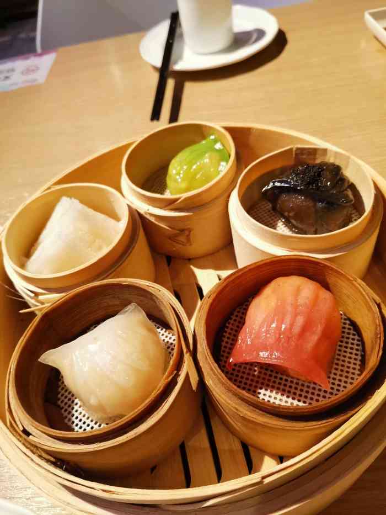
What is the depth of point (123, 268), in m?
0.231
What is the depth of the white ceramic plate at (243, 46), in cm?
50.5
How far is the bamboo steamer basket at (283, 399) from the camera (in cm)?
19.4
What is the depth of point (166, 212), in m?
0.250
